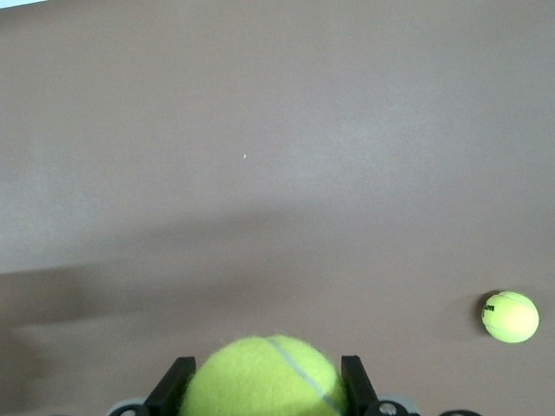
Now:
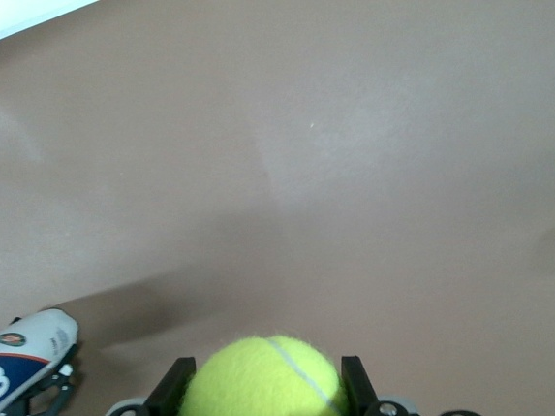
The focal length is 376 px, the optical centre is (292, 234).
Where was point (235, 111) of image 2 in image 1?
[173, 128]
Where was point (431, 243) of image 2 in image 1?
[342, 290]
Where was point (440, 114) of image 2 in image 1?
[370, 169]
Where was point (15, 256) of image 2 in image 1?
out of view
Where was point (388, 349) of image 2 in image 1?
hidden
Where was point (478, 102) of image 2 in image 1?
[410, 164]
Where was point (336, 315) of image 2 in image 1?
hidden
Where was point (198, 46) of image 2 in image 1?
[147, 59]
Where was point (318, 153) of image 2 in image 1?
[246, 184]
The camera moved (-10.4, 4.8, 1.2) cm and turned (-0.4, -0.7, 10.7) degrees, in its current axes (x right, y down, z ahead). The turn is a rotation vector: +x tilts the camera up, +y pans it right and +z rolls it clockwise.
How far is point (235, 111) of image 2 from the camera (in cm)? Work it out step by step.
Match in image 1: (173, 128)
Lens distortion: small
With the camera's turn undone = (173, 128) rotated by (0.4, 0.7, -10.7) degrees = (160, 149)
Shift in x = 160 − 235 = -75 px
Pixels from centre = 160 − 292 = -132 px
Depth = (focal length × move right − pixels from centre × move ahead) / shift = (376 × (-10.4) − (-132) × 1.2) / (-75) = (-3910.4 − (-158.4)) / (-75) = -3752 / (-75) = 50.0 cm
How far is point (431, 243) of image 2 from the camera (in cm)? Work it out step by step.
Match in image 1: (342, 290)
Lens distortion: small
With the camera's turn undone = (342, 290) rotated by (0.4, 0.7, -10.7) degrees = (356, 277)
Shift in x = 356 − 431 = -75 px
Pixels from centre = 356 − 292 = 64 px
Depth = (focal length × move right − pixels from centre × move ahead) / shift = (376 × (-10.4) − 64 × 1.2) / (-75) = (-3910.4 − 76.8) / (-75) = -3987.2 / (-75) = 53.2 cm
